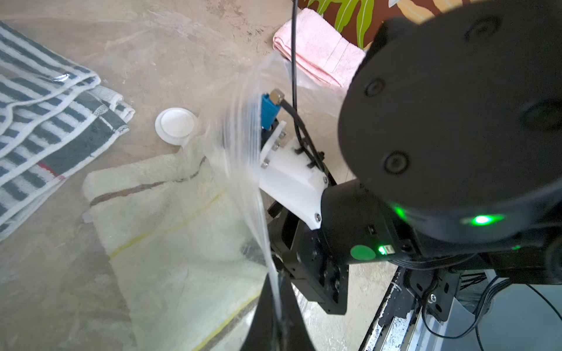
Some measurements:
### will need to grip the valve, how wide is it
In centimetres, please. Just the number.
5.3

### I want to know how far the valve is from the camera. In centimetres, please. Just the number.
28.5

